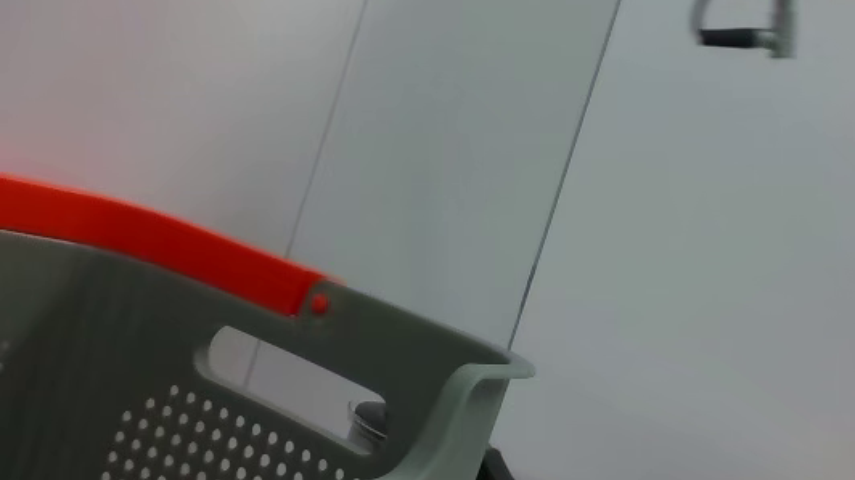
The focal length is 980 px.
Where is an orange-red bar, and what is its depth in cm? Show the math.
Pixel: (161, 246)
Endpoints: (151, 262), (165, 214)
Apparent span = √((165 - 151)² + (262 - 214)²) = 50 px
Actual span ≈ 2.4 cm
Distance = focal length · actual span / apparent span = 980 · 2.4 / 50 = 47.0 cm
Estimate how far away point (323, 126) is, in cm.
61.9
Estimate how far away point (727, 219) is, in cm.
89.5
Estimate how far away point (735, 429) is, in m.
0.884
